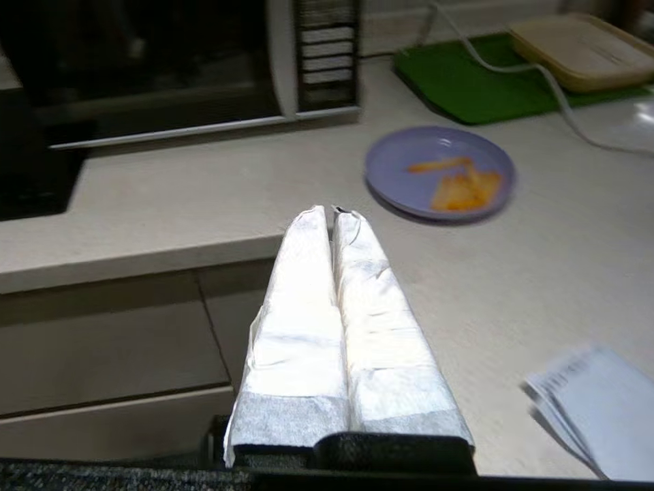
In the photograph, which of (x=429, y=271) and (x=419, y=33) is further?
(x=419, y=33)

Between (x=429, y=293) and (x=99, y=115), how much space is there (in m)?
0.52

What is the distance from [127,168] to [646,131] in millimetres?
807

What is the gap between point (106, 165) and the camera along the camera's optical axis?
0.67 metres

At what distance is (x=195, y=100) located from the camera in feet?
2.08

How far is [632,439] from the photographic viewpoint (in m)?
0.37

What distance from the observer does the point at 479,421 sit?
0.39 meters

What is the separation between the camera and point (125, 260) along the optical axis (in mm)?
536

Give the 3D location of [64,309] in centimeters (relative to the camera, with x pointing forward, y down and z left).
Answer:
(59.2, 9.1, 37.6)

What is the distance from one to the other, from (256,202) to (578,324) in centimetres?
40.2

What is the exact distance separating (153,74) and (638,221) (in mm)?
658

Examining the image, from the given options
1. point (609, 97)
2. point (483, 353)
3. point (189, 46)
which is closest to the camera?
point (483, 353)

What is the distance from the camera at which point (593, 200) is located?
0.60 m

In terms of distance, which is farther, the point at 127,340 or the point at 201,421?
the point at 201,421

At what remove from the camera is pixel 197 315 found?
652 mm

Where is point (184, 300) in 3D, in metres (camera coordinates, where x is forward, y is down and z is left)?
(0.620, 0.079, 0.208)

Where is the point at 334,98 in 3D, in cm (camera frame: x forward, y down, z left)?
(67.8, -22.6, -0.9)

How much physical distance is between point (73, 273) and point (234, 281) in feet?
0.69

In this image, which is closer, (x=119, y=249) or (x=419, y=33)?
(x=119, y=249)

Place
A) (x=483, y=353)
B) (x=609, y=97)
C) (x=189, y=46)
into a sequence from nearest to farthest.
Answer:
(x=483, y=353), (x=189, y=46), (x=609, y=97)

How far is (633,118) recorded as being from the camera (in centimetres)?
74.6

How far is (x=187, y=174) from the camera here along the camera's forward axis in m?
0.65

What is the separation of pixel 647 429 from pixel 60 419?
0.93 meters
